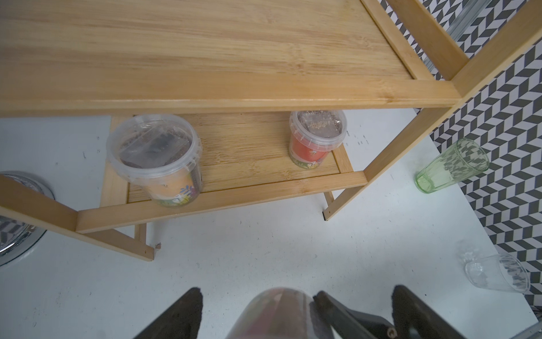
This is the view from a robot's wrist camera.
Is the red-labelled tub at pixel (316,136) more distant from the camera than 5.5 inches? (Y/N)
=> Y.
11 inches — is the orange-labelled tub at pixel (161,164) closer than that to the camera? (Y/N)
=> Y.
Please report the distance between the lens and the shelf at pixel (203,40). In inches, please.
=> 5.4 inches.
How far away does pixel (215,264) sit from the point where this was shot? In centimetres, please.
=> 35.4 centimetres.
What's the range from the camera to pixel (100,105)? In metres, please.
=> 0.095 metres.
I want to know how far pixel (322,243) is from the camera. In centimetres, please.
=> 39.9 centimetres.
